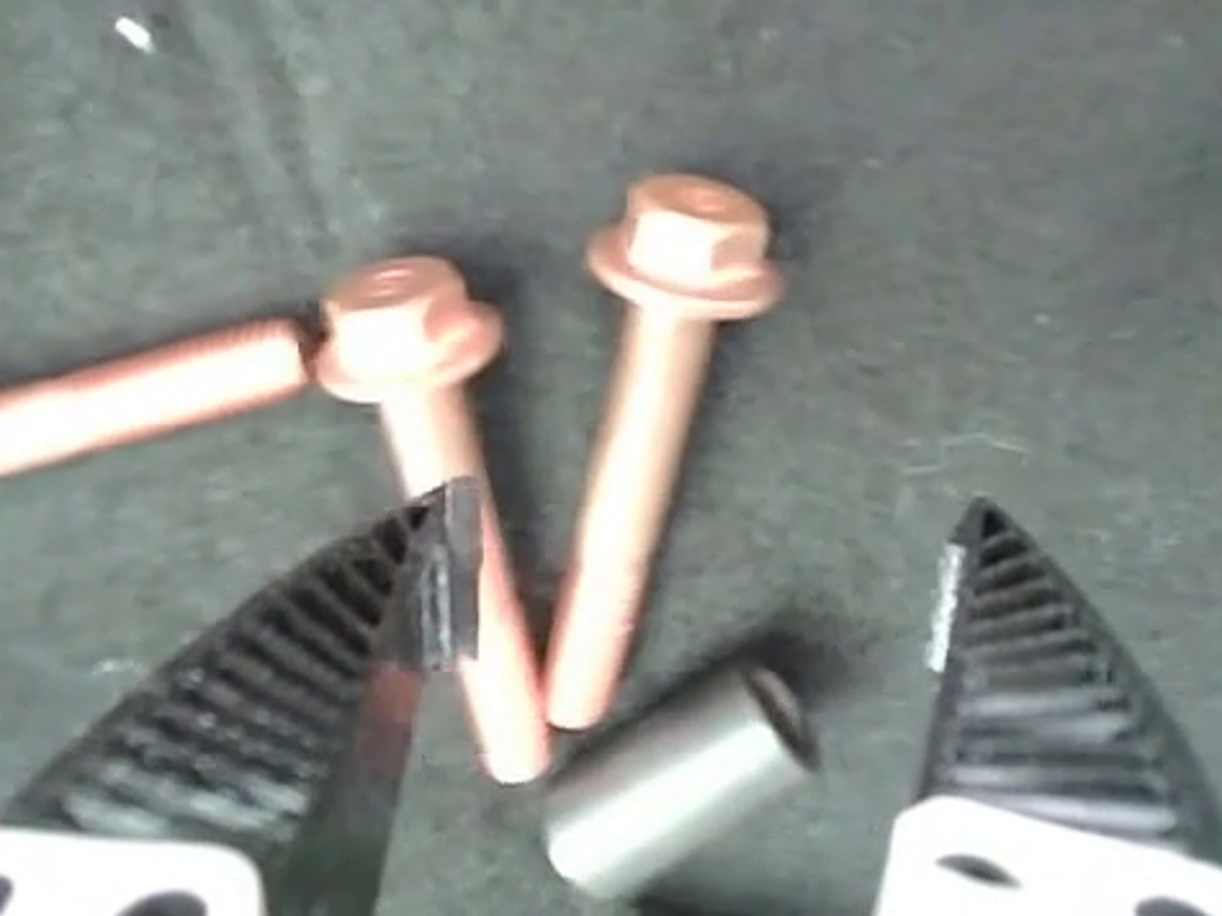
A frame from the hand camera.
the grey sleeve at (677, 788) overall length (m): 0.041
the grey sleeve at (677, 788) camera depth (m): 0.154
